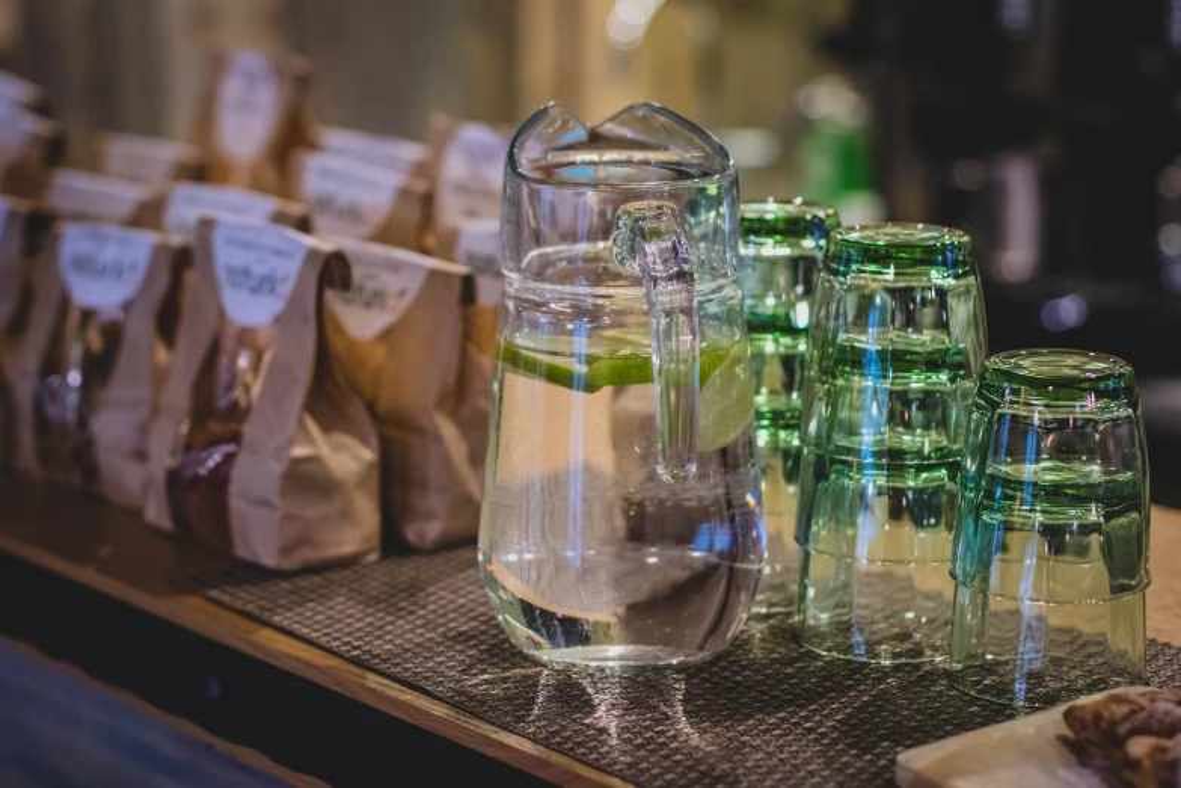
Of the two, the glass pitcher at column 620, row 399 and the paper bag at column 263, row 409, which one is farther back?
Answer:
The paper bag
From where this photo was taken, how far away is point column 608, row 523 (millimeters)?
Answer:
About 916 mm
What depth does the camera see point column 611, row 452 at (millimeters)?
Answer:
About 913 mm
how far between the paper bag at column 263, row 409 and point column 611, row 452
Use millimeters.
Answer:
About 232 mm
